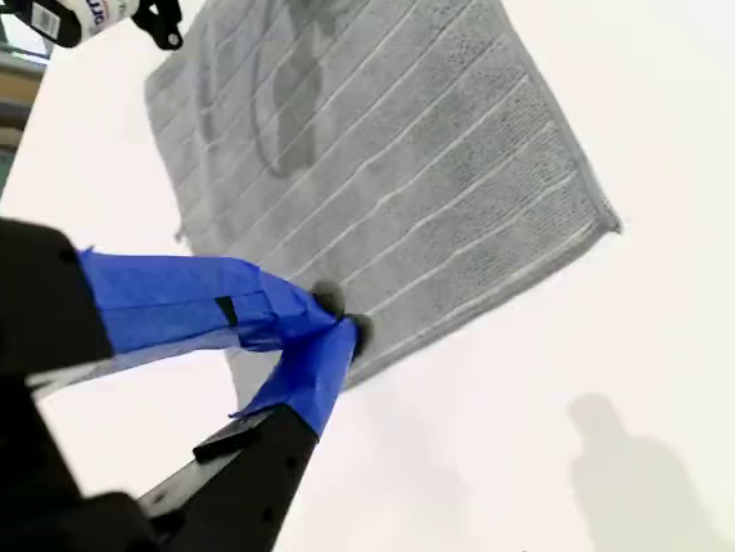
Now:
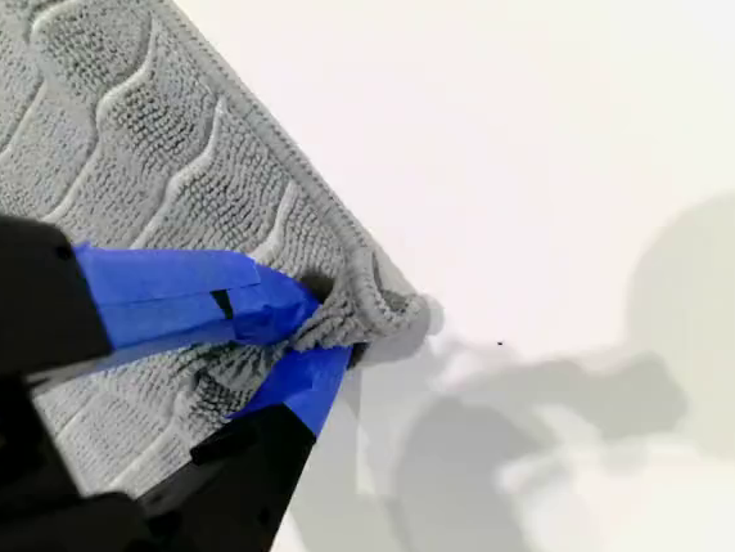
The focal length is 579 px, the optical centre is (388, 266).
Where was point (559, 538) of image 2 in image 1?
[674, 426]
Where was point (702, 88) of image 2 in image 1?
out of view
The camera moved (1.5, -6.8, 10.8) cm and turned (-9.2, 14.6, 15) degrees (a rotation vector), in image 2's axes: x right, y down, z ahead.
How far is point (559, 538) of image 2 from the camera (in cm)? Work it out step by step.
In image 1: (674, 426)
Lens distortion: small
Corrected for the turn = (674, 426) rotated by (9.2, -14.6, -15) degrees = (521, 268)
Parallax in y = 268 - 538 = -270 px
Pixels from centre = 268 - 266 = 2 px
Depth = (focal length * move down - pixels from centre * move ahead) / parallax = (579 * (-6.8) - 2 * 10.8) / (-270) = (-3937.2 - 21.6) / (-270) = -3958.8 / (-270) = 14.7 cm
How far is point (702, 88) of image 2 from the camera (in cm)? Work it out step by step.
In image 1: out of view, so can't triangulate
Depth ≈ 10.7 cm
